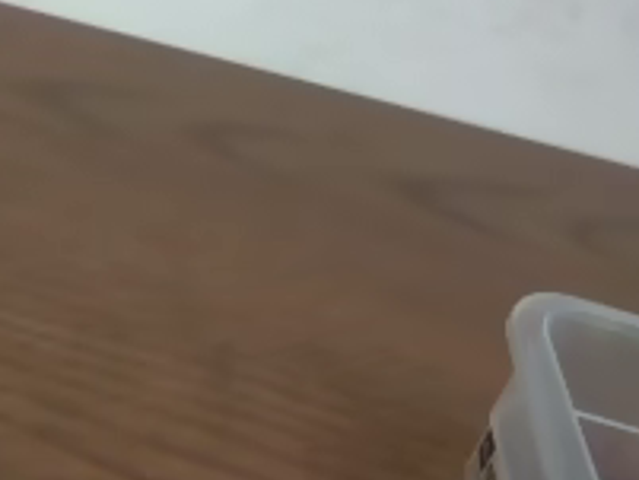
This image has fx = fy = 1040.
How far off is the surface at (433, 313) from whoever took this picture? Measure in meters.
Roughly 0.473 m.
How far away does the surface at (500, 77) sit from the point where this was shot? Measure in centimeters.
The camera is 64.7 cm from the surface at (500, 77).
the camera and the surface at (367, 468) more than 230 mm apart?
Yes
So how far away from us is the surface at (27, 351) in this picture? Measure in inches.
About 14.0 in.
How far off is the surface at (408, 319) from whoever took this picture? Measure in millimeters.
Around 464 mm.
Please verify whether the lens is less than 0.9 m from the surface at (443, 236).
Yes
